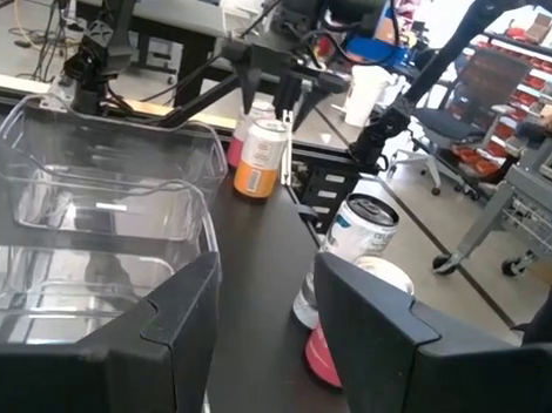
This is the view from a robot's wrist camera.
Width-wise, the orange soda can near (255, 177) comes in at 0.069 m.
Based on the photo, the length of the orange soda can near (255, 177) is estimated at 0.137 m.
